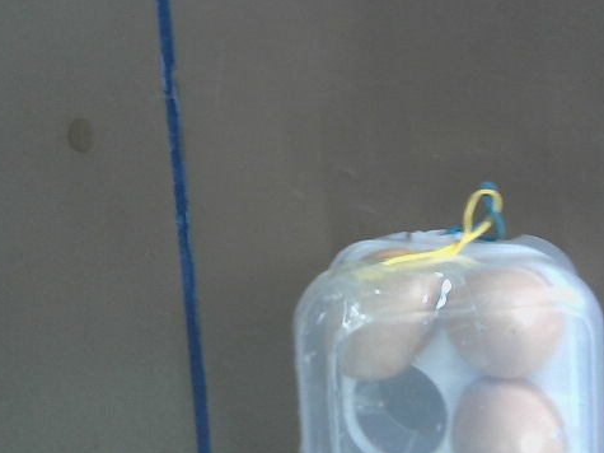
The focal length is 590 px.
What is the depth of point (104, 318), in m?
0.373
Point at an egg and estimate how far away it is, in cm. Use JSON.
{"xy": [521, 416], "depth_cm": 23.0}
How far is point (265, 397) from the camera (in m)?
0.324
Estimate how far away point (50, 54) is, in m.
0.377
